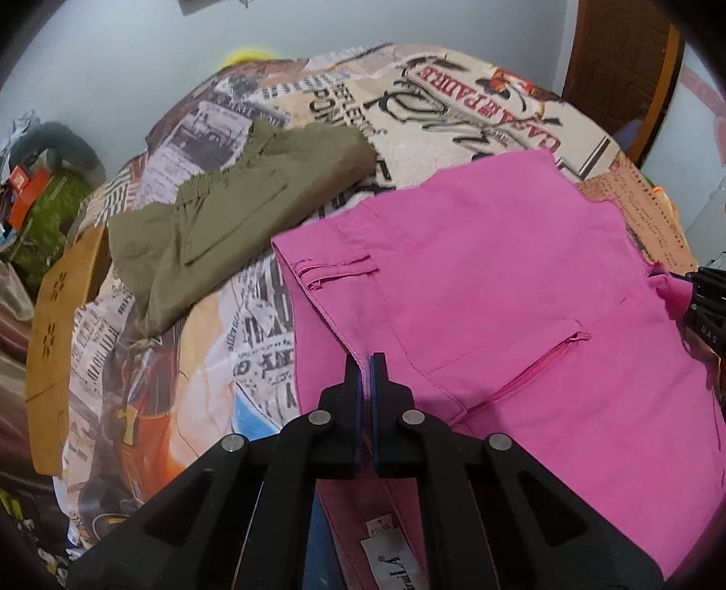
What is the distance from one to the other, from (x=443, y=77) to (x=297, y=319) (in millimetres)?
432

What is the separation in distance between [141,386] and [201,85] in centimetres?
58.6

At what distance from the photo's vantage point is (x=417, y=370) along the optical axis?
0.444 feet

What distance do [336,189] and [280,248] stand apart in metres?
0.071

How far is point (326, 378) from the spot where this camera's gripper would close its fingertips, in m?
0.023

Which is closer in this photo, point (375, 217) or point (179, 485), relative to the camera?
point (179, 485)

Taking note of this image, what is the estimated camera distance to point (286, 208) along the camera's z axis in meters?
0.200

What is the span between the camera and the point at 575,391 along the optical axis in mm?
116

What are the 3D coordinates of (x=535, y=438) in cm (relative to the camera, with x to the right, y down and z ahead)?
(8.6, 7.3, 10.6)

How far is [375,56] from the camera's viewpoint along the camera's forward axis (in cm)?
39.2

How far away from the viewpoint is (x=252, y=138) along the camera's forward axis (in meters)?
0.280

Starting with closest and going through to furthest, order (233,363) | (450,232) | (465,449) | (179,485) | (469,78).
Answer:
(179,485), (465,449), (233,363), (450,232), (469,78)

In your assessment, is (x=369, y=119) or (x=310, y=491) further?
(x=369, y=119)

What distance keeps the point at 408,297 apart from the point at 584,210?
0.215 meters

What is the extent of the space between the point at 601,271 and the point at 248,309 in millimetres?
276

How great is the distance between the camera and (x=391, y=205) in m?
0.211

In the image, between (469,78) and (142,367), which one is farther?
(469,78)

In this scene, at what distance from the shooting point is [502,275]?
172 millimetres

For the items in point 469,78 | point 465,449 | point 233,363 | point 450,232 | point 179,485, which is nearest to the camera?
point 179,485

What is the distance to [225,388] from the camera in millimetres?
148

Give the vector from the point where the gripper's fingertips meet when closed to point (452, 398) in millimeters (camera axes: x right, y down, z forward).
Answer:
(41, 14, -11)

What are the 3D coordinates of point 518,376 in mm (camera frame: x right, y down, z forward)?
(79, 42, 123)

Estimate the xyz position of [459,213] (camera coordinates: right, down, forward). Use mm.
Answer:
(75, -63, 206)

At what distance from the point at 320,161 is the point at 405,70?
12.57 inches

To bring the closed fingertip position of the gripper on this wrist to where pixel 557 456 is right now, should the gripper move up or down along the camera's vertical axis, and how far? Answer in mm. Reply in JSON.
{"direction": "down", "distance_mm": 47}

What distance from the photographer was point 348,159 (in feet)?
0.646

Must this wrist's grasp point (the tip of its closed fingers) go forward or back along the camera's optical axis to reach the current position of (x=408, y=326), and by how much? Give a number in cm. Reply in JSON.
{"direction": "forward", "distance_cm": 2.3}
